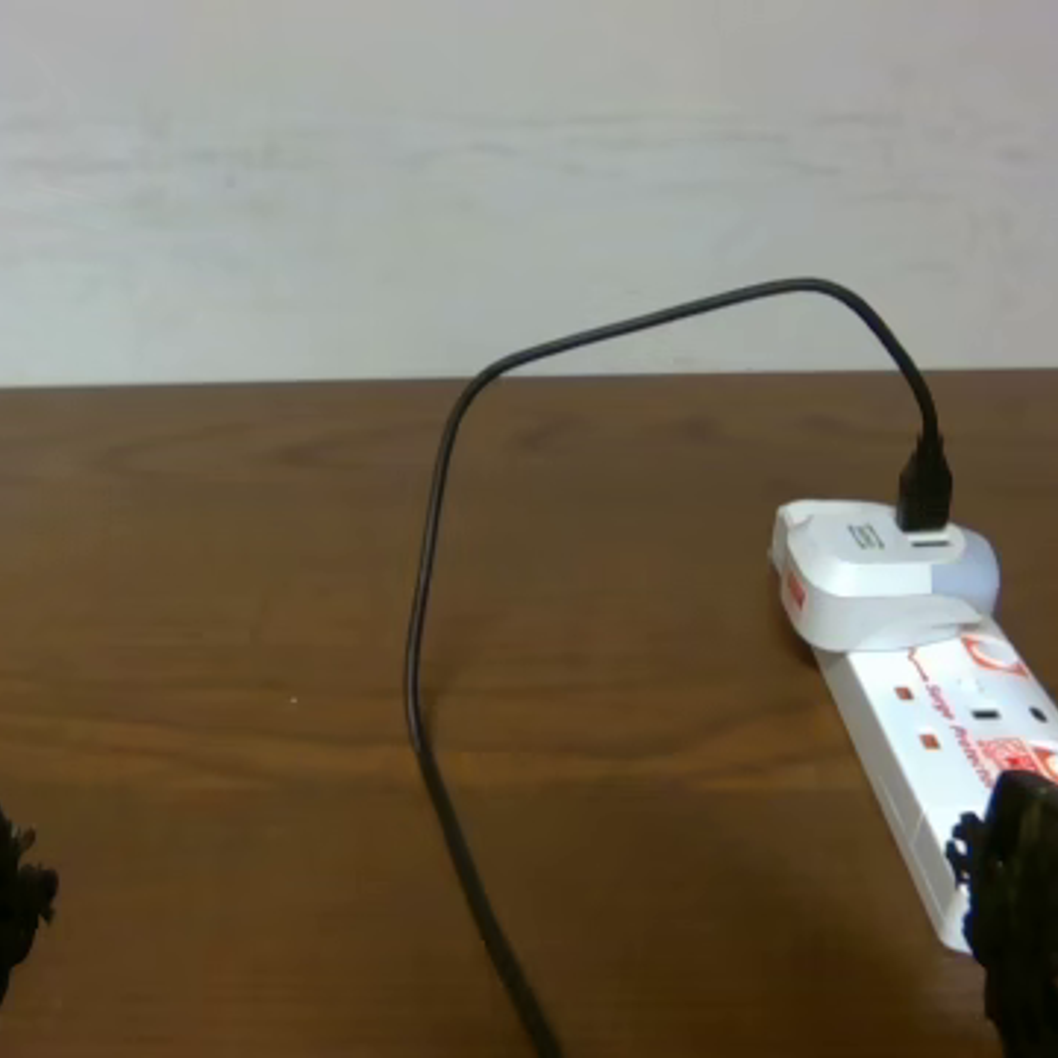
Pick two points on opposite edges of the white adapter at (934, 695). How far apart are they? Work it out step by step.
True span ≈ 6.4 cm
Edge pixels: (853, 739), (1014, 653)
Span in the image = sqrt((1014 - 853)^2 + (739 - 653)^2) = 183 px
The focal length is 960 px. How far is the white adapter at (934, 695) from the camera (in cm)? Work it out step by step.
Depth = focal length * true span / span in the image = 960 * 6.4 / 183 = 33.6 cm
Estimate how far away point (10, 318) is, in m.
0.60
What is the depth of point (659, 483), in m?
0.48
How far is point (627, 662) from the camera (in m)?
0.37
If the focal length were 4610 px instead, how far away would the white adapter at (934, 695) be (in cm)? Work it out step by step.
Depth = focal length * true span / span in the image = 4610 * 6.4 / 183 = 161.2 cm
